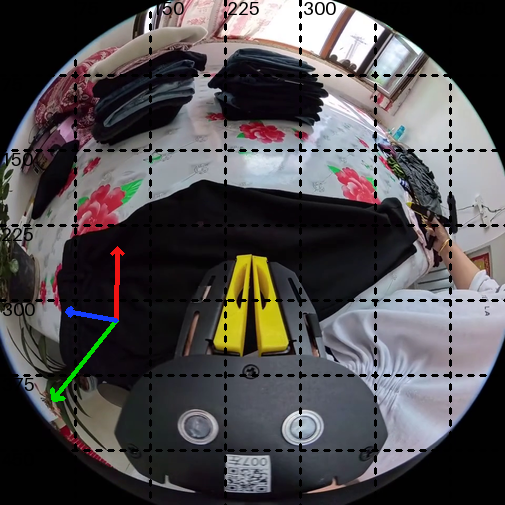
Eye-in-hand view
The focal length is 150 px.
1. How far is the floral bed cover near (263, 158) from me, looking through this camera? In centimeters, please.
35.0
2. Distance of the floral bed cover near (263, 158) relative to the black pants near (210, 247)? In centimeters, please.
29.4
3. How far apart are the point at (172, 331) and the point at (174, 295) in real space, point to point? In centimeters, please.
5.6
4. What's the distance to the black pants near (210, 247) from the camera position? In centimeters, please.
23.1
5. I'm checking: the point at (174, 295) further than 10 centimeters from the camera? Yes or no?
yes
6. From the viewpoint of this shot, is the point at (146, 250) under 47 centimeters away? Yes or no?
yes
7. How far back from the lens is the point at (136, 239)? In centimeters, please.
20.9
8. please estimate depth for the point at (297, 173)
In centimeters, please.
35.5
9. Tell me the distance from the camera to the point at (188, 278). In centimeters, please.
21.5
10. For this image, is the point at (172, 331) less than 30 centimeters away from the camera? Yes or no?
yes
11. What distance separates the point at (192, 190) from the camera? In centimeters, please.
24.8
